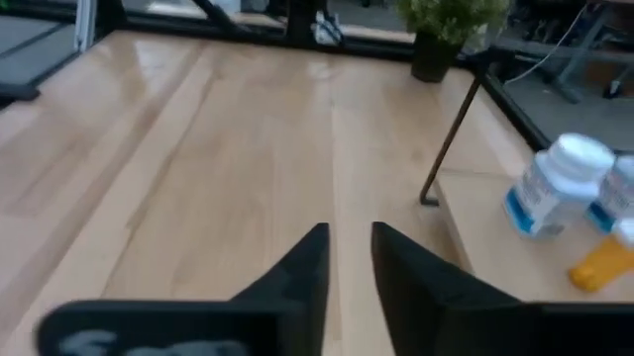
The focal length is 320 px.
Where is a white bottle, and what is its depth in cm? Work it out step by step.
Pixel: (551, 197)
Endpoints: (523, 234), (594, 139)
Size in pixels = √((594 - 523)² + (234 - 139)²) = 119 px
Physical size ≈ 9.2 cm
Depth = focal length × physical size / size in pixels = 320 × 9.2 / 119 = 24.7 cm
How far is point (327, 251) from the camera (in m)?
0.085
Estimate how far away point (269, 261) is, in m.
0.288
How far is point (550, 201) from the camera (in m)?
0.253
